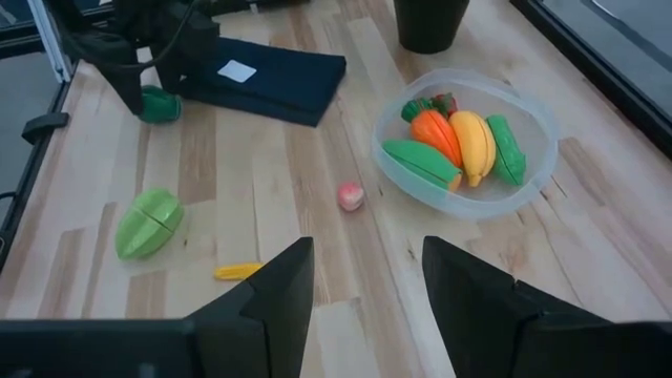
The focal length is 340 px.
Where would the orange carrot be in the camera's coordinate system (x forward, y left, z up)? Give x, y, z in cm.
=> 36.0, -10.4, 6.0
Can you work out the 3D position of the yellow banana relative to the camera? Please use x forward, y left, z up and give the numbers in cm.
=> 34.8, -14.0, 5.0
